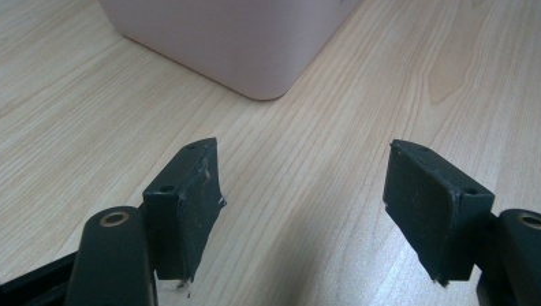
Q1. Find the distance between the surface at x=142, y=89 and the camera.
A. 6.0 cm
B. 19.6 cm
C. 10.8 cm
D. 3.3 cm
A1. B

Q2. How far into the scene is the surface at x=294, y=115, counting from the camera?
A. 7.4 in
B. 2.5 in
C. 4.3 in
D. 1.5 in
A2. A

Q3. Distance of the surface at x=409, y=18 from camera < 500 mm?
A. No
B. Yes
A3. B

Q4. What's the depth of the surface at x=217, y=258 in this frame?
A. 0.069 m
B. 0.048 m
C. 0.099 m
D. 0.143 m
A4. D

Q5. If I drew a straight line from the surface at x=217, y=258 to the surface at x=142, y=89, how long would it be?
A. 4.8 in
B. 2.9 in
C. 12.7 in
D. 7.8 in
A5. A

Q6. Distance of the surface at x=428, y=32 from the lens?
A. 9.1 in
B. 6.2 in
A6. A

